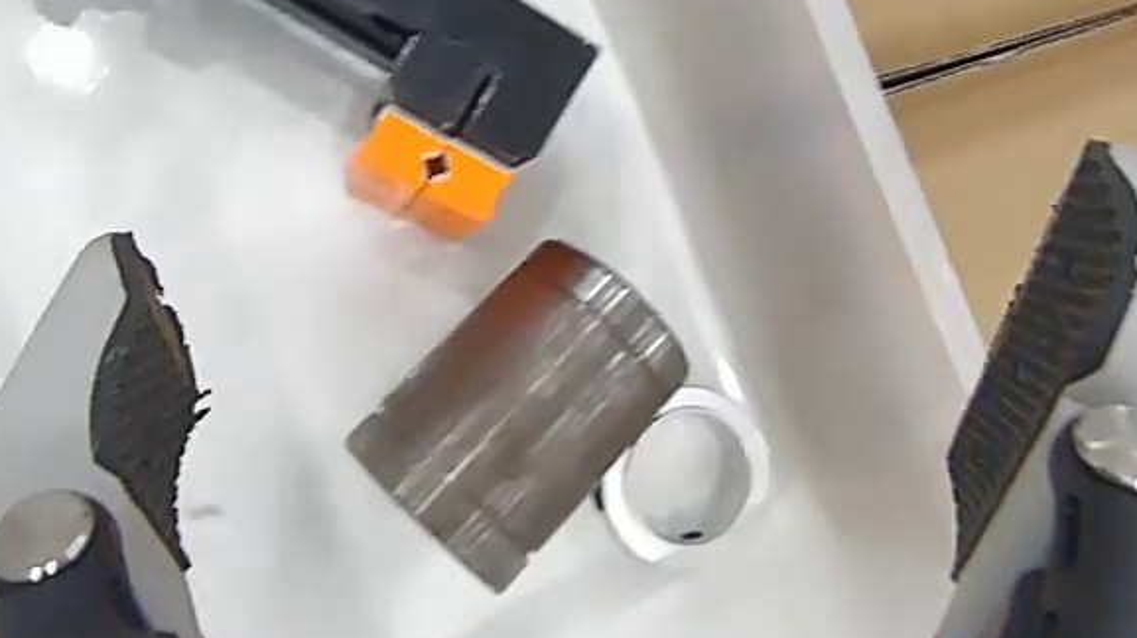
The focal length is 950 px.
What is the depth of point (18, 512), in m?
0.078
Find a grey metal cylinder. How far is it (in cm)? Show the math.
Position in the image: (538, 390)
Opposite edges: (417, 521), (639, 295)
Size in the image = √((639 - 417)² + (521 - 295)²) = 317 px
Physical size ≈ 6.9 cm
Depth = focal length × physical size / size in the image = 950 × 6.9 / 317 = 20.7 cm
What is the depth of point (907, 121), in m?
0.313
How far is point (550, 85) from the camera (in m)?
0.210
